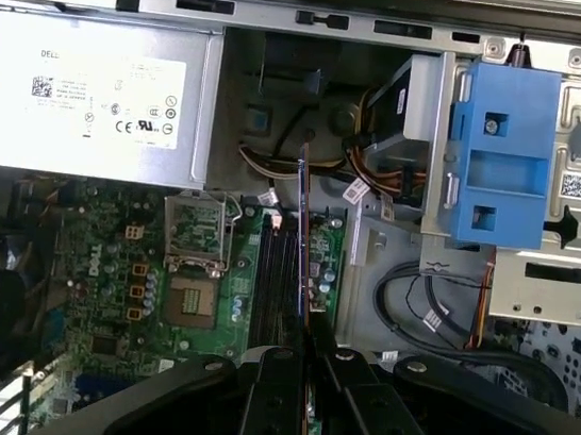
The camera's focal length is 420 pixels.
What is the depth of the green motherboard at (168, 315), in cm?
35.2
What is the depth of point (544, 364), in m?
0.293
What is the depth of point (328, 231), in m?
0.346
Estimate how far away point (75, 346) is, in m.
0.351
